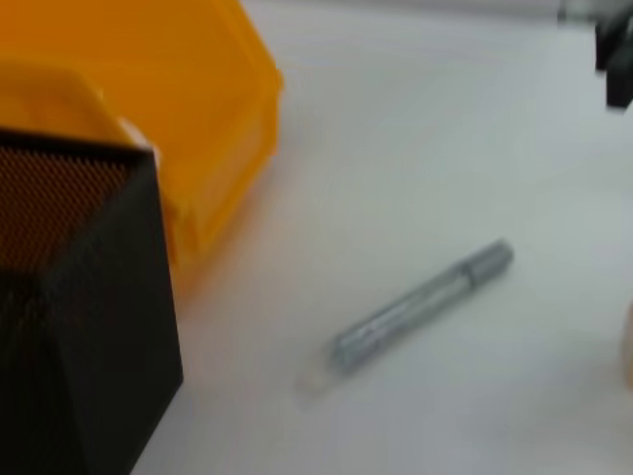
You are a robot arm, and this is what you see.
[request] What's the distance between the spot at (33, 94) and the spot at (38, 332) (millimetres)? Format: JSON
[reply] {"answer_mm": 126}
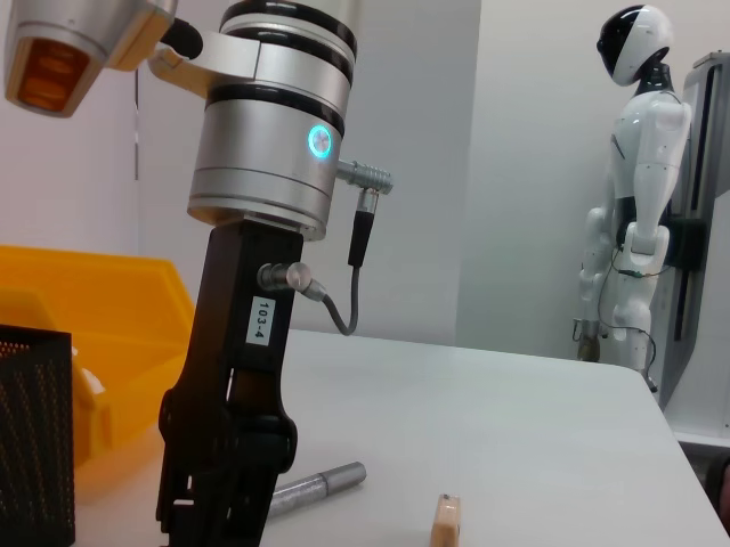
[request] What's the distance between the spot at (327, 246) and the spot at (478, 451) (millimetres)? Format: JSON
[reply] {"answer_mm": 391}
